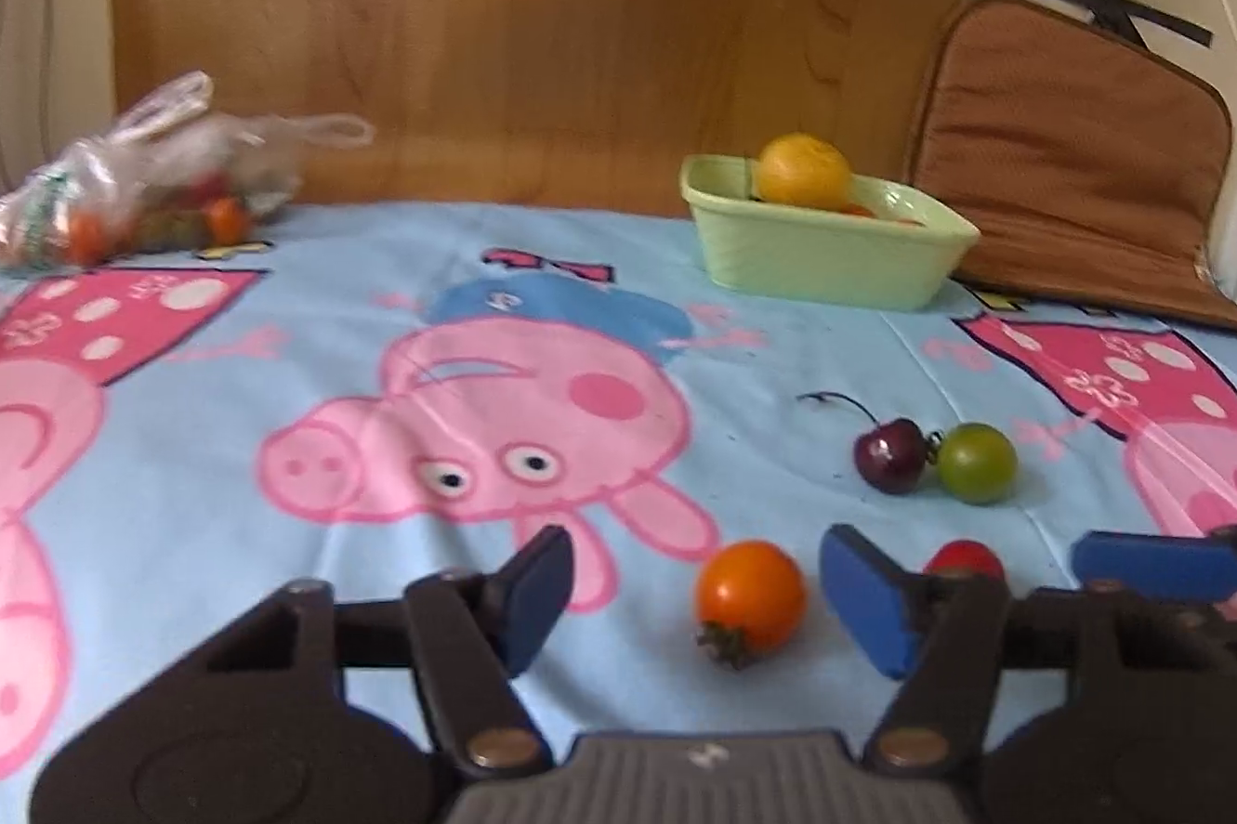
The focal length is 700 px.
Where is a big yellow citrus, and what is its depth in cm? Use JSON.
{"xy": [801, 170], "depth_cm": 45.1}
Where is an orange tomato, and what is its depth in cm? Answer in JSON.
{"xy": [749, 590], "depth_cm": 16.9}
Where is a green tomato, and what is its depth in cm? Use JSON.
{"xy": [977, 464], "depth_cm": 23.1}
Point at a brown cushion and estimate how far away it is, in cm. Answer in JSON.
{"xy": [1080, 150], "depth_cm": 55.1}
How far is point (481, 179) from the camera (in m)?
0.522
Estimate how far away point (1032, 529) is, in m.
0.229
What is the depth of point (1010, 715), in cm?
15.8
